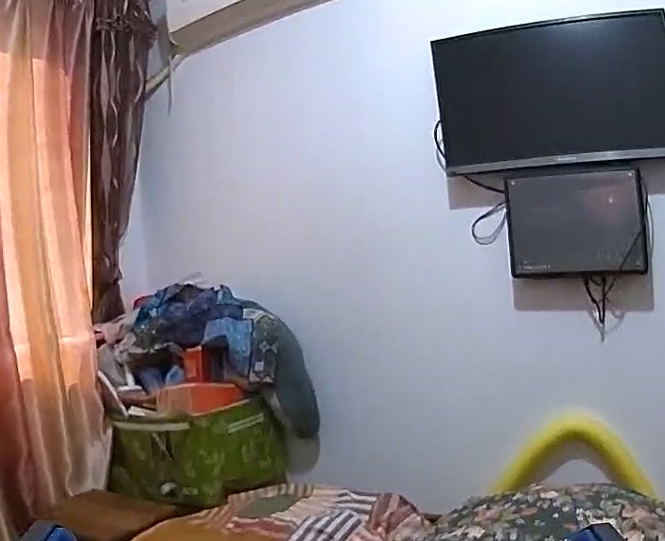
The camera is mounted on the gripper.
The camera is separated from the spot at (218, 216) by 2.23 meters.
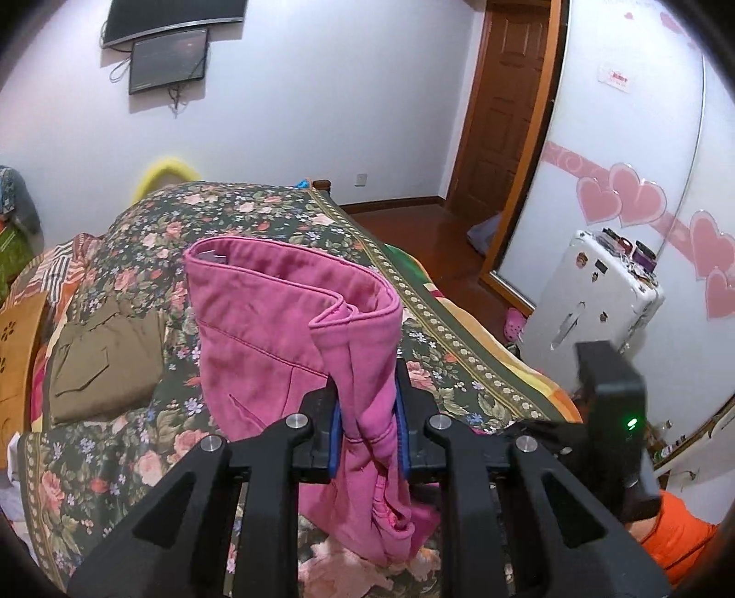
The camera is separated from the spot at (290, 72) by 1.13 meters.
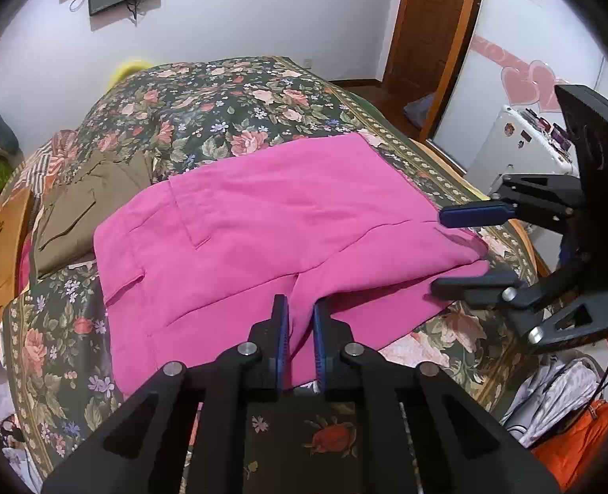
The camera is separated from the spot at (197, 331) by 0.12 meters.
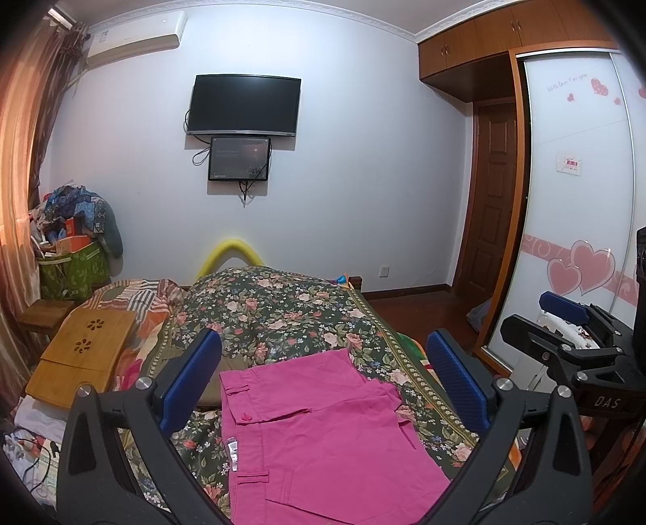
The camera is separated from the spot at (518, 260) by 1.13 meters.
